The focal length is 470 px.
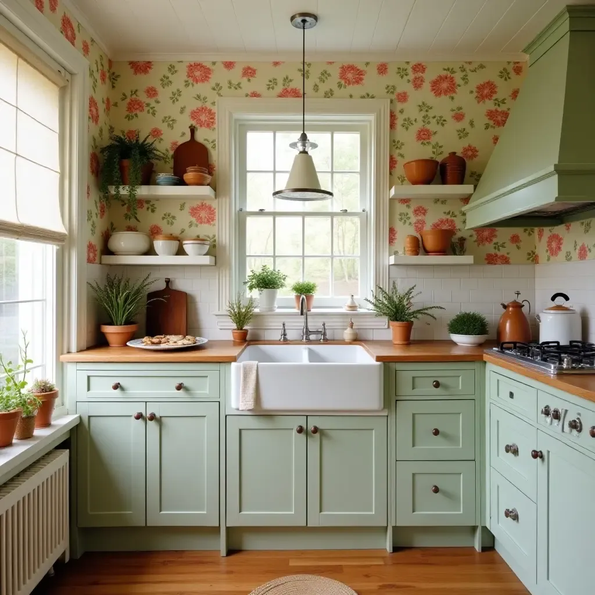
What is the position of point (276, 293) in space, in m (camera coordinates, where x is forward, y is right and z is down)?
(3.13, -0.14, -0.03)

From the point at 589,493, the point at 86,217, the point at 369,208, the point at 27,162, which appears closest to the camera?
the point at 589,493

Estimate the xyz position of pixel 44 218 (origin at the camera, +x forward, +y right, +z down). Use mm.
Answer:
(2330, -1251, -389)

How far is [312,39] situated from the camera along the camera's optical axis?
9.47ft

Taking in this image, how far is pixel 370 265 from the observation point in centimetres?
322

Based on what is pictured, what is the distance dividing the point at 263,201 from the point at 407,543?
228 centimetres

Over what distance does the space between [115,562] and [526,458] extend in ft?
6.82

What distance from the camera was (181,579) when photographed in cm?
227

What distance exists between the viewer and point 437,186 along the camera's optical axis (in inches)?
116

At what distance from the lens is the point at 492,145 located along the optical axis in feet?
10.2

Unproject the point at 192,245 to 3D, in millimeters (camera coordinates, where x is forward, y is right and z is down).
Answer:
(2951, -660, -326)

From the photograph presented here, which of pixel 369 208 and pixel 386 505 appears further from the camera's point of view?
pixel 369 208

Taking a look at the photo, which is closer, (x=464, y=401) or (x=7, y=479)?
(x=7, y=479)

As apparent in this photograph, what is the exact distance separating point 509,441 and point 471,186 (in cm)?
153

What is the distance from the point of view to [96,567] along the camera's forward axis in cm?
237

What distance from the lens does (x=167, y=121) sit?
310 centimetres

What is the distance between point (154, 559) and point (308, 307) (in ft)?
5.44

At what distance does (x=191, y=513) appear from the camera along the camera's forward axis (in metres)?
2.47

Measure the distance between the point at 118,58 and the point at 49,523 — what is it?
2.74 metres

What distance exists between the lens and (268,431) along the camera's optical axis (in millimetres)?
2463

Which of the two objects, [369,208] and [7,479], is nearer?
[7,479]

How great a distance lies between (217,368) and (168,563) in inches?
40.0

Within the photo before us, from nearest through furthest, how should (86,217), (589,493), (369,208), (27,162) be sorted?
1. (589,493)
2. (27,162)
3. (86,217)
4. (369,208)
